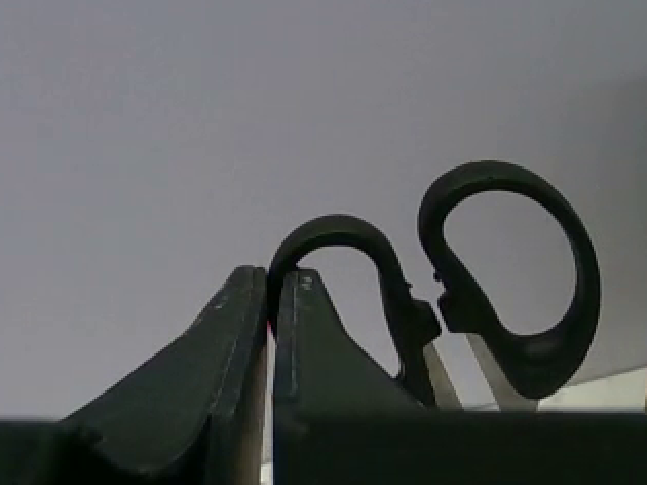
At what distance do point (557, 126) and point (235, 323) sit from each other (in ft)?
1.16

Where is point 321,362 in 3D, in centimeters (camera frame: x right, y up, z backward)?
(0.0, -1.4, -9.7)

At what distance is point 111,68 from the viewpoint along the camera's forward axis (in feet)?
1.18

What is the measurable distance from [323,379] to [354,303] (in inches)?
14.91

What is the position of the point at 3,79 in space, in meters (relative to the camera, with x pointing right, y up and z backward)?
(-0.143, 0.073, -0.350)

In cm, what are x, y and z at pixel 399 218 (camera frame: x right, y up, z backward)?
(4.1, 1.3, -44.2)

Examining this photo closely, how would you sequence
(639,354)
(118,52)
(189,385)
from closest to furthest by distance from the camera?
(189,385)
(118,52)
(639,354)

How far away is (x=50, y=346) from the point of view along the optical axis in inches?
17.40

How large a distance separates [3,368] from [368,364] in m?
0.40

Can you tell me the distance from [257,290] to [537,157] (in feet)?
1.10

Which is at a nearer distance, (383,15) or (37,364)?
(383,15)

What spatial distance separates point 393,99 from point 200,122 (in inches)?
3.79

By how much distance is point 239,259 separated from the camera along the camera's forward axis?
43.6cm

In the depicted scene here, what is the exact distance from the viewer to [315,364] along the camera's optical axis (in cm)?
9.7

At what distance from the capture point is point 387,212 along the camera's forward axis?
43.8 cm

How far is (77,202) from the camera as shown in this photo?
0.39 metres

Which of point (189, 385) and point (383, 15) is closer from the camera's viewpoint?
point (189, 385)

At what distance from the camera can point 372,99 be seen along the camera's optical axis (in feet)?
1.30

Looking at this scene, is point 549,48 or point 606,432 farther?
point 549,48

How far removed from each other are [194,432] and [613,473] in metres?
0.05

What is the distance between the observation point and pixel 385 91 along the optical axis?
1.298 feet

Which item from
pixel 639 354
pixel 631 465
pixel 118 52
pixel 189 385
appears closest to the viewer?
pixel 631 465

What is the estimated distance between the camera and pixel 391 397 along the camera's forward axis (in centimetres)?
8.8
